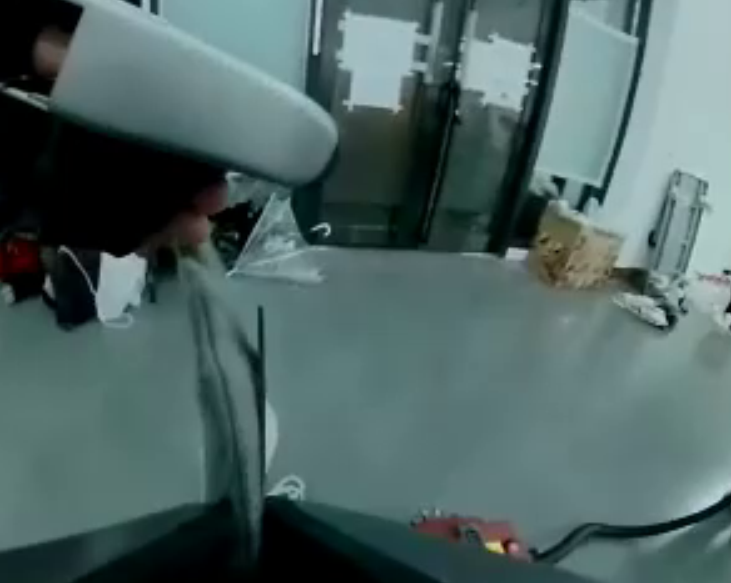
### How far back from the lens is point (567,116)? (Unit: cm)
Close to 285.0 cm.

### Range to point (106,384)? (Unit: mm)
1203 mm.

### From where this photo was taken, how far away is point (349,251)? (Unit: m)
I'd estimate 2.742 m.

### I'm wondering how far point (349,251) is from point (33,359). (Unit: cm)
Around 209.2 cm, point to point.

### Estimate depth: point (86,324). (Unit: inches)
That's 57.0 in.

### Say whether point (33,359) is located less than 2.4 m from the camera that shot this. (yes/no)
Yes.

